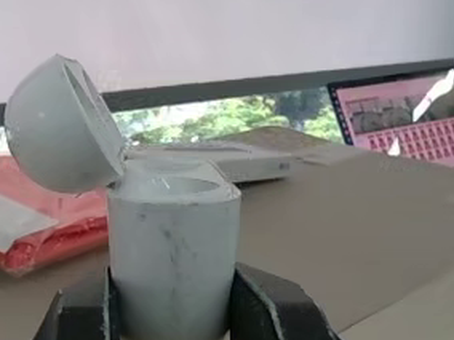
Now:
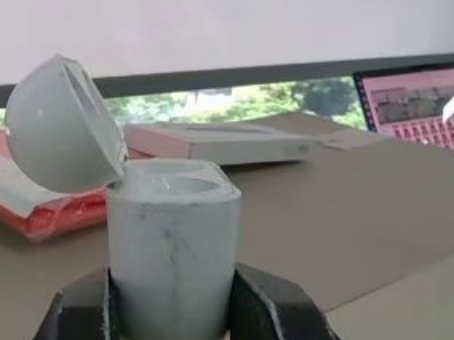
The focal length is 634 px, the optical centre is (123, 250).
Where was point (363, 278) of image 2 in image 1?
[352, 304]
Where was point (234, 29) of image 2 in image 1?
[209, 43]
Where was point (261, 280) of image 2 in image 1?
on the gripper
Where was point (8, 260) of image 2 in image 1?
out of view
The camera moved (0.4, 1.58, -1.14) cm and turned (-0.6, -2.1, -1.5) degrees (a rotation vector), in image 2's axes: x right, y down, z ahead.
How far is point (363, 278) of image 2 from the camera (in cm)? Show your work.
In image 1: (352, 304)
Lens distortion: small
With the camera's turn undone = (352, 304) rotated by (0.6, 2.1, 1.5) degrees = (377, 304)
Disparity in y = 304 - 278 = 26 px
Pixels from centre = 304 - 250 = 54 px
Depth = (focal length · move down - pixels from centre · move ahead) / disparity = (634 · 1.58 - 54 · (-1.14)) / 26 = (1001.72 - (-61.56)) / 26 = 1063.28 / 26 = 40.9 cm
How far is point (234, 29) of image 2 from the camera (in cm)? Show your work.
In image 1: (209, 43)
Lens distortion: small
With the camera's turn undone = (209, 43) rotated by (0.6, 2.1, 1.5) degrees = (239, 37)
Disparity in y = 37 - 29 = 8 px, too small to triangulate
Estimated depth ≈ 88.0 cm
